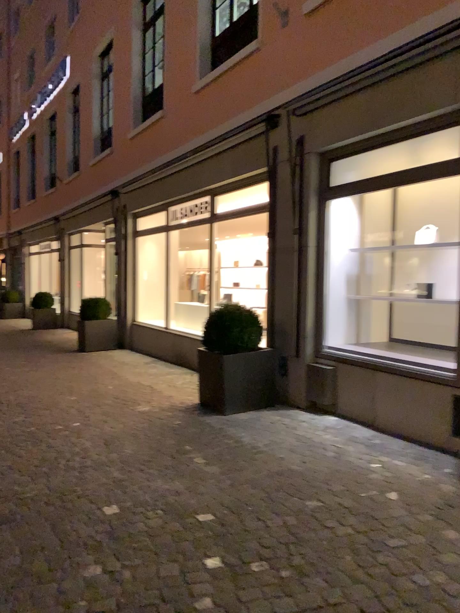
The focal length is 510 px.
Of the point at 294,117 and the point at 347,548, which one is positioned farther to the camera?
the point at 294,117

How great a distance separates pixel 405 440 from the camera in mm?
4105

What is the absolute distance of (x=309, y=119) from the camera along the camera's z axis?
4883mm

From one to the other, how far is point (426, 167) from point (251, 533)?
2953 mm

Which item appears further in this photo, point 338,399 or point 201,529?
point 338,399

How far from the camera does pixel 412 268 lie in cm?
465

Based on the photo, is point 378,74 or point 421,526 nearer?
point 421,526

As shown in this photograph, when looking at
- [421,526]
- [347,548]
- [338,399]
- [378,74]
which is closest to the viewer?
[347,548]

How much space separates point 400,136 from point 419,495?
272 cm

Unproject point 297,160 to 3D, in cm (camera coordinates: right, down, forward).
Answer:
(66, -136, 495)

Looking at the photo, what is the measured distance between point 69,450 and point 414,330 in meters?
3.12

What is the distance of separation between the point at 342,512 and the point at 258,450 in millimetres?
1182

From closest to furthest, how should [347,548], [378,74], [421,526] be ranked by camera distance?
[347,548]
[421,526]
[378,74]

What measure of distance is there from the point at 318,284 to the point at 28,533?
330cm

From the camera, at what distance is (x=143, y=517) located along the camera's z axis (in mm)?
2824

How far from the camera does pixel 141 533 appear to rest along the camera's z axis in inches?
104

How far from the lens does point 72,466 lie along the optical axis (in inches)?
144

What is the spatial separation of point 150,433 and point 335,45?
3.78 m

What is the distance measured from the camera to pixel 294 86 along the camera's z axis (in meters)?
4.80

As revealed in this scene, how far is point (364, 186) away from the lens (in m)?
4.43

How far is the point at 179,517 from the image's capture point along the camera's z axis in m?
2.82

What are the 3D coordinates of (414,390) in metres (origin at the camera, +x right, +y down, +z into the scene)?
(1.48, 0.72, 4.06)

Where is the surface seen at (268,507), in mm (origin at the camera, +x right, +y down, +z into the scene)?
(225, 1191, 2908)
